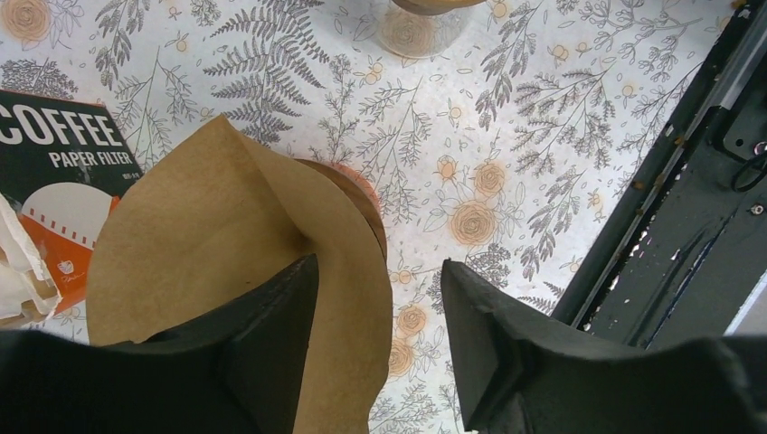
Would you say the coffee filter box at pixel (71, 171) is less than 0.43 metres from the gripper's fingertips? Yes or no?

Yes.

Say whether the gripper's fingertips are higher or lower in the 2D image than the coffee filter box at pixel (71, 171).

Lower.

